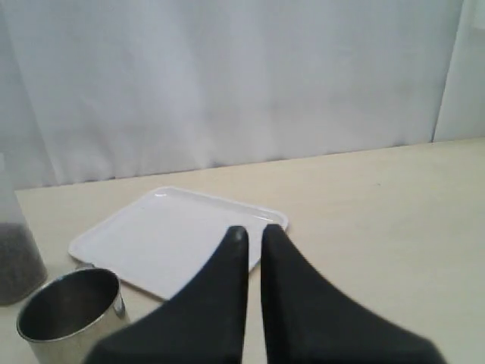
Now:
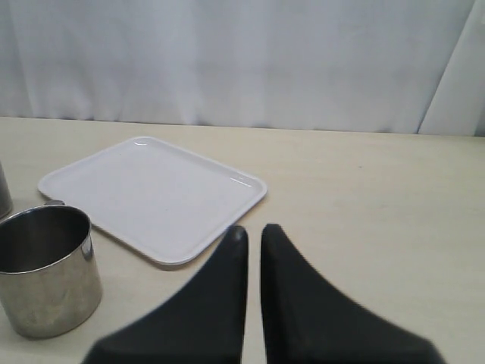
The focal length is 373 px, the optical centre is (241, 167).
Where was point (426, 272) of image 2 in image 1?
[463, 284]
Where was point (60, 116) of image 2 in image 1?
[83, 179]
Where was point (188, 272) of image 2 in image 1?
hidden
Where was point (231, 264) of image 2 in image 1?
on the gripper
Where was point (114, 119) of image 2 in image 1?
[134, 174]
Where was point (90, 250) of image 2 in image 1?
[122, 307]
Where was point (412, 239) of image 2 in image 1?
[444, 251]
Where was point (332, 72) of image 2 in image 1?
[334, 97]
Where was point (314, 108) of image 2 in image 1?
[323, 133]
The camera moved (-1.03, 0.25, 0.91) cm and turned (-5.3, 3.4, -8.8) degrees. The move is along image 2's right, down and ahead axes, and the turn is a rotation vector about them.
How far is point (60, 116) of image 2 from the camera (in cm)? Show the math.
Match in image 1: (83, 179)
Lens distortion: small
With the camera's turn undone = (83, 179) rotated by (5.3, -3.4, 8.8) degrees = (58, 118)
Disparity in x = 58 − 60 = -2 px, too small to triangulate
Depth ≈ 71.3 cm
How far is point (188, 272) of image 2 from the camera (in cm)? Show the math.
Match in image 1: hidden, so can't triangulate
Depth ≈ 38.5 cm
